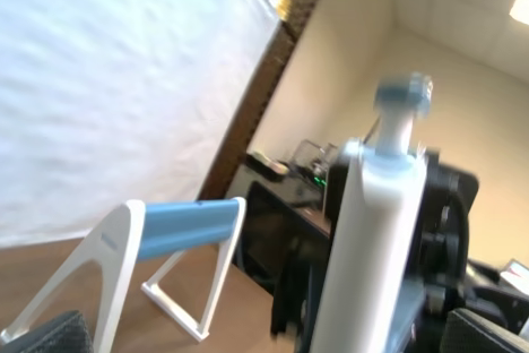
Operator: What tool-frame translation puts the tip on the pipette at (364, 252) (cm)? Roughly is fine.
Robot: Right: 3 centimetres, up: 0 centimetres, forward: 3 centimetres
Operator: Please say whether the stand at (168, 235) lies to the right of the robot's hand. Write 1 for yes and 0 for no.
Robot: 0
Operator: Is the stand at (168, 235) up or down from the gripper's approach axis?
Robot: Down
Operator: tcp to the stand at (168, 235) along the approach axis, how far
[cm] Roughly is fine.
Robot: 34 centimetres
